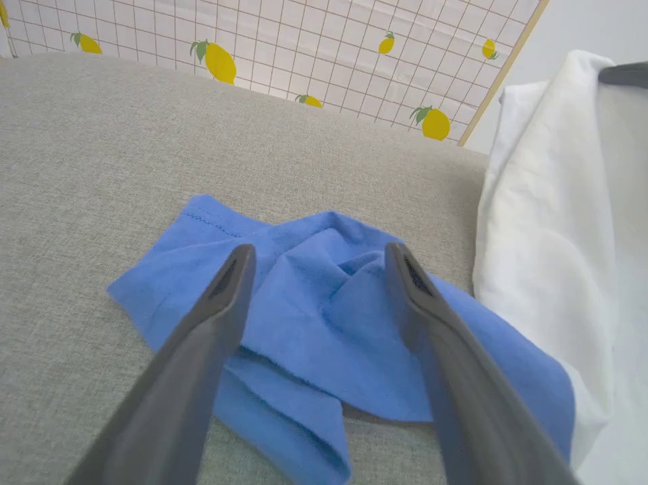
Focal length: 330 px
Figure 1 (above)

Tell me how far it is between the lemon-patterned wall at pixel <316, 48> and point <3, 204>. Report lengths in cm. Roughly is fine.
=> Around 77 centimetres
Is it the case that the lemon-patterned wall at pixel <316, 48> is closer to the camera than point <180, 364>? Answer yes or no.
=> No
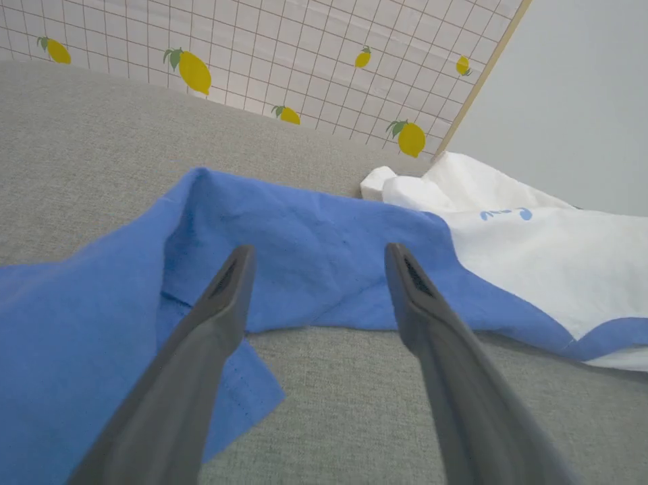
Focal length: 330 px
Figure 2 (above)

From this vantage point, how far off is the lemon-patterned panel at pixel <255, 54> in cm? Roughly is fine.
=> Around 76 centimetres
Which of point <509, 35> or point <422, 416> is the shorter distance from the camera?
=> Point <422, 416>
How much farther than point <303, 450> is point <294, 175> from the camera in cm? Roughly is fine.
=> Around 14 centimetres
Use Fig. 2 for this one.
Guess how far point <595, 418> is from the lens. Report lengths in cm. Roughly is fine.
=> Around 19 centimetres
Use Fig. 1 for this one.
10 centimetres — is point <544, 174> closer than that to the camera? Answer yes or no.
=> No
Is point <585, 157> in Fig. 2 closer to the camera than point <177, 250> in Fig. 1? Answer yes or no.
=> No
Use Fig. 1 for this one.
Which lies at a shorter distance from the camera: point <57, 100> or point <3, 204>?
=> Point <3, 204>
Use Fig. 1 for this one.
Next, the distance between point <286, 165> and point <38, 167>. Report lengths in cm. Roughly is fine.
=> Around 16 centimetres
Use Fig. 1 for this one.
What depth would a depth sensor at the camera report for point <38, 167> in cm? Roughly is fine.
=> Around 19 centimetres
